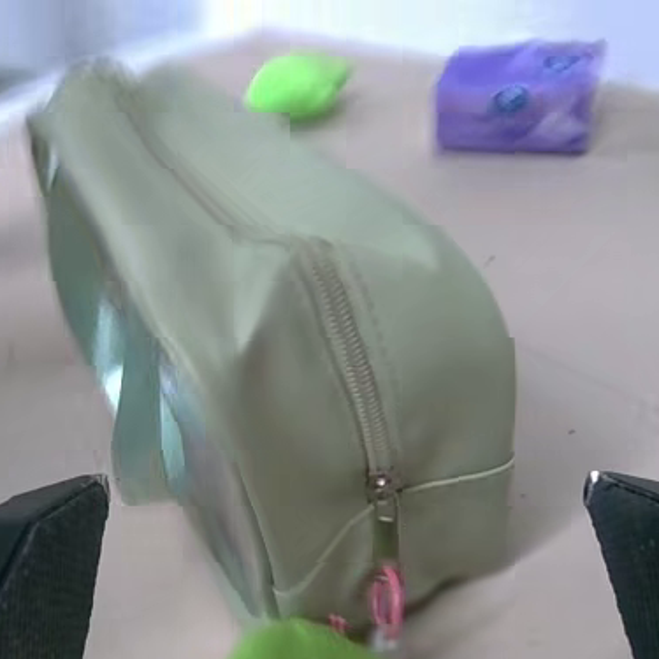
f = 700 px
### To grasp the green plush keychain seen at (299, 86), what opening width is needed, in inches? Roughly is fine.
3

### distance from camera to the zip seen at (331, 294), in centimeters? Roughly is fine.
18

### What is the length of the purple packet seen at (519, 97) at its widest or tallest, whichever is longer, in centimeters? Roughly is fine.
11

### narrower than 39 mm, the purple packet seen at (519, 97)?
no

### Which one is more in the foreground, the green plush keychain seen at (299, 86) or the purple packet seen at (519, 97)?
purple packet

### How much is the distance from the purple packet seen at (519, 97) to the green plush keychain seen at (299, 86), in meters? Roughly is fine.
0.21

